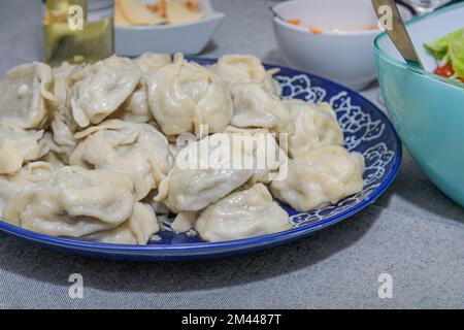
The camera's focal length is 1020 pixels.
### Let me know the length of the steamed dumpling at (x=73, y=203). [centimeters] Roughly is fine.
8 cm

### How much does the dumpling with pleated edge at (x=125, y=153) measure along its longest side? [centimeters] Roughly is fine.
7 cm

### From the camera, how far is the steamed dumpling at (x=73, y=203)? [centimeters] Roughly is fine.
62 cm

